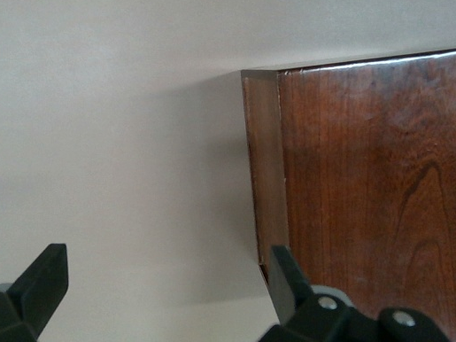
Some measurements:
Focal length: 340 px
[INFO] the wooden box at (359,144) side relative to gripper (left/right): right
[INFO] the wooden box distance along gripper axis: 7.7 inches
